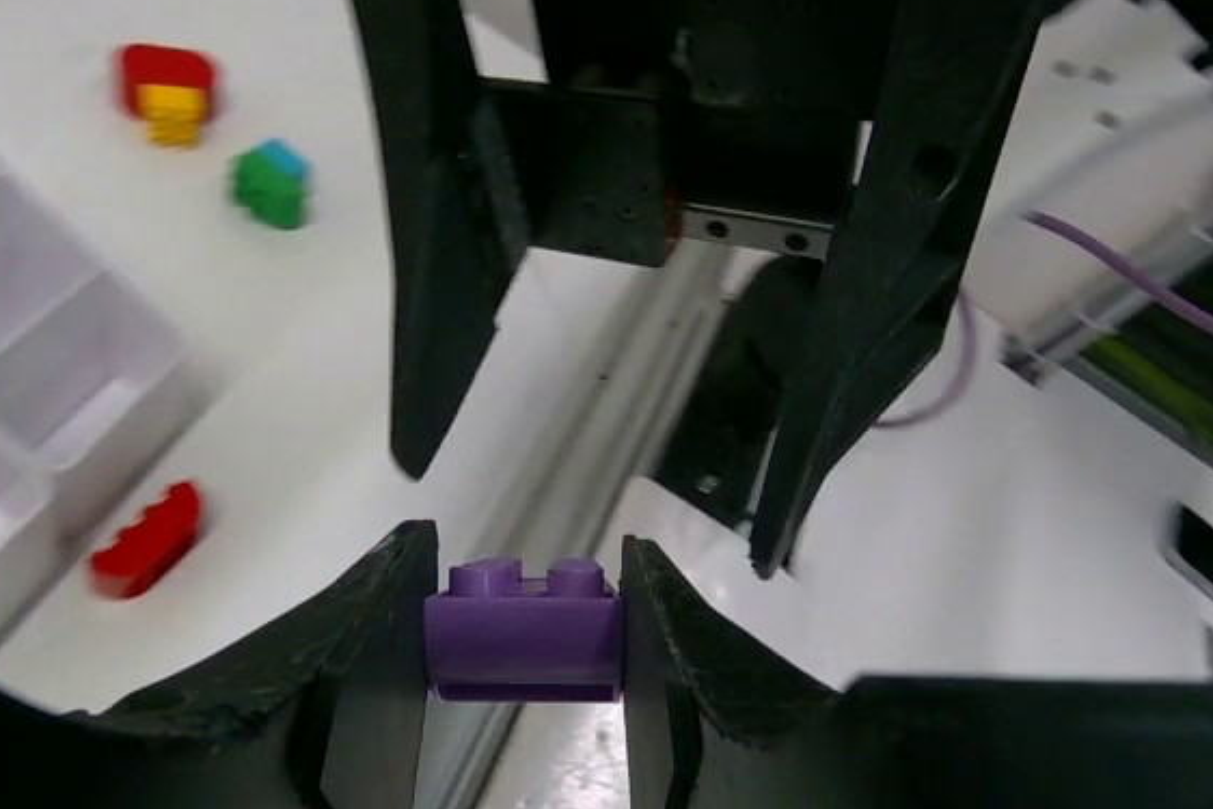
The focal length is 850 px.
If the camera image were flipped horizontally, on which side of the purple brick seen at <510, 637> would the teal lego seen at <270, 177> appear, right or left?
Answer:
right
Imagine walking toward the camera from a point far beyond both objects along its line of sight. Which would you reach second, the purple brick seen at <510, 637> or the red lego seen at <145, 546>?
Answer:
the purple brick
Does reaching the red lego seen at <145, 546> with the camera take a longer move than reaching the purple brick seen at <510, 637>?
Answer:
yes
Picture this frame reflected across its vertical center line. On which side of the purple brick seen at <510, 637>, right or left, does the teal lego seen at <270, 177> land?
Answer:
right
